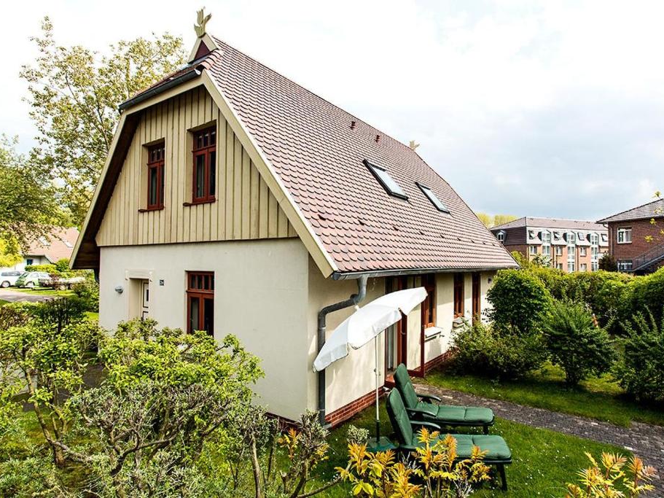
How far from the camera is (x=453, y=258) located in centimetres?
1001

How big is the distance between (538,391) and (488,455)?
5.21m

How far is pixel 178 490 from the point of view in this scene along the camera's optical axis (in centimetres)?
289

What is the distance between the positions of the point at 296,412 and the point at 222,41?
975 cm

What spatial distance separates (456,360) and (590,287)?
1136cm

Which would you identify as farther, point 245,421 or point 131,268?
point 131,268

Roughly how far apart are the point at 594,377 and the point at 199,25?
1334cm

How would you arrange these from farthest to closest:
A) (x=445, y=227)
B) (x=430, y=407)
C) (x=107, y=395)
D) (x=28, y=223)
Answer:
(x=28, y=223), (x=445, y=227), (x=430, y=407), (x=107, y=395)

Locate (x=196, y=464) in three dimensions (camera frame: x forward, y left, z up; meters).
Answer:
(3.65, 1.35, -2.13)

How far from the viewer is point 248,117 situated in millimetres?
7130

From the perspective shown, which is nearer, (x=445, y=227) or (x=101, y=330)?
(x=101, y=330)

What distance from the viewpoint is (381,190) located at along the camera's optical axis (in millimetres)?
9738

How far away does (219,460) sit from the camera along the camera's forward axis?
4.95 meters

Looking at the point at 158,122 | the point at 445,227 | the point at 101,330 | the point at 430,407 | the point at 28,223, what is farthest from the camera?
the point at 28,223

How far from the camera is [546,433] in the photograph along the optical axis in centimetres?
665

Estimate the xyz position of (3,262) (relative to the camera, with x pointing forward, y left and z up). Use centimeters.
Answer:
(2758, 2499, -100)

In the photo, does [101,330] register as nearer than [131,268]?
Yes

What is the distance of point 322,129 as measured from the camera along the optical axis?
34.1 feet

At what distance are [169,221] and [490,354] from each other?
28.6 feet

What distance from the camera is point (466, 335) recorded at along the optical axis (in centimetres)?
1068

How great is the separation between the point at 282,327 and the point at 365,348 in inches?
86.9

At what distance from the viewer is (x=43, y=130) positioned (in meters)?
19.9

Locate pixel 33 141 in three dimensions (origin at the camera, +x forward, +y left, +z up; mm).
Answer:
(20035, 16472, 5945)
